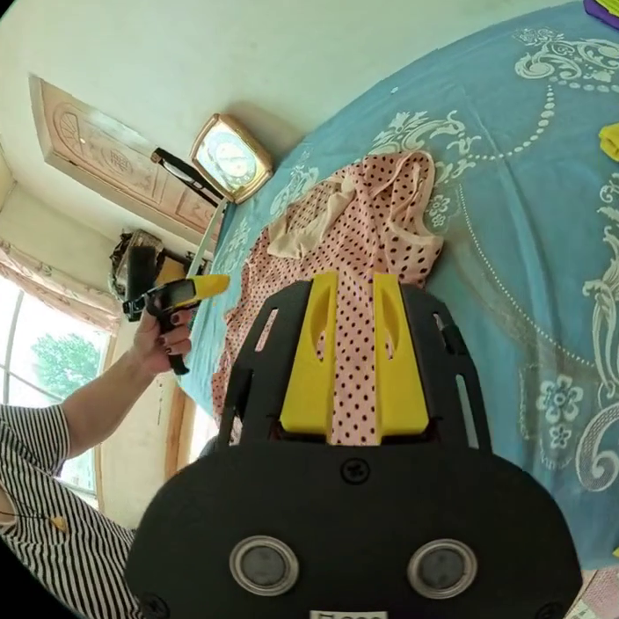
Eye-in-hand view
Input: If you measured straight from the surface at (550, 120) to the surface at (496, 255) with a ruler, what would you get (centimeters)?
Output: 18.6 cm.
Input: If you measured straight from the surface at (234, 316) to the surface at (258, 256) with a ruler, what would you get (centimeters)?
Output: 14.2 cm.
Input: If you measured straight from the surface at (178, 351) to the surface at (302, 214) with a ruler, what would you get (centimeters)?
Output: 33.4 cm.
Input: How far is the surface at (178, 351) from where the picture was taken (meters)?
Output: 0.313 m.
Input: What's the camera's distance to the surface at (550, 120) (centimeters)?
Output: 12.0 cm.
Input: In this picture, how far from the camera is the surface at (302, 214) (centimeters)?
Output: 47.1 cm.
